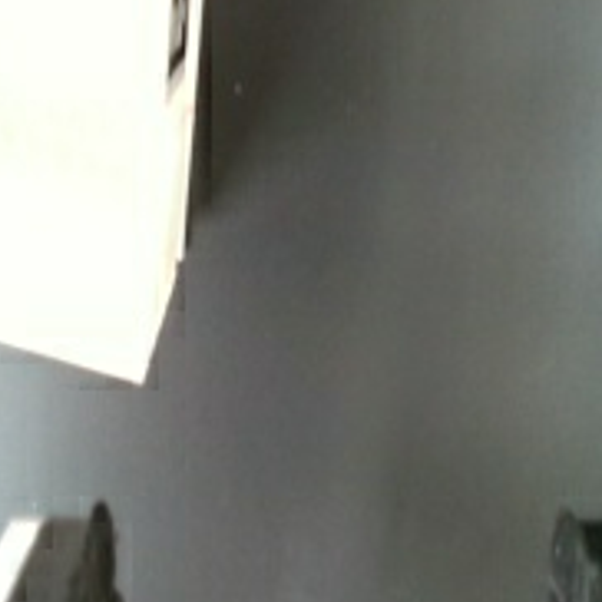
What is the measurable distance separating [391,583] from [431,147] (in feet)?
0.259

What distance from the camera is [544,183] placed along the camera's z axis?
14.1cm

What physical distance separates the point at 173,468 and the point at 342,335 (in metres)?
0.054

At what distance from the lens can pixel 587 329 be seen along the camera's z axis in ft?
0.493

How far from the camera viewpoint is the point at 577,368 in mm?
153

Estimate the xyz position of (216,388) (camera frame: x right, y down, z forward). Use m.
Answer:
(-0.024, 0.014, 0.150)

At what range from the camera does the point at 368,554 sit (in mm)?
164

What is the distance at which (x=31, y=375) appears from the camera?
14.6 centimetres

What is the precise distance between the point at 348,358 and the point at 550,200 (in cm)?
5.9

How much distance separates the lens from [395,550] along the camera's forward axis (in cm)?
16.4

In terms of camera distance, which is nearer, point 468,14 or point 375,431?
point 468,14

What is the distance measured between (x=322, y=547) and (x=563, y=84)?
100 millimetres

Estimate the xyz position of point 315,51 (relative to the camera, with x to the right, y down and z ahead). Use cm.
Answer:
(0.4, -3.5, 13.1)

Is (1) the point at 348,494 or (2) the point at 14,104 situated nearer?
(2) the point at 14,104

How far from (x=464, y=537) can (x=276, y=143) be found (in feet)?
0.297

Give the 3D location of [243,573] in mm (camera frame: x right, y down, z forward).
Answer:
(-18, 48, 164)

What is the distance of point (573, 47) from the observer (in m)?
0.133

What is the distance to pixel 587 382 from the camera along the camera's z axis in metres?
0.154

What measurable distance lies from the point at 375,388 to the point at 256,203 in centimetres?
4.6

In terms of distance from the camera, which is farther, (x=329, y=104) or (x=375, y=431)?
(x=375, y=431)

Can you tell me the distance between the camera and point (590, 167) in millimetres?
140
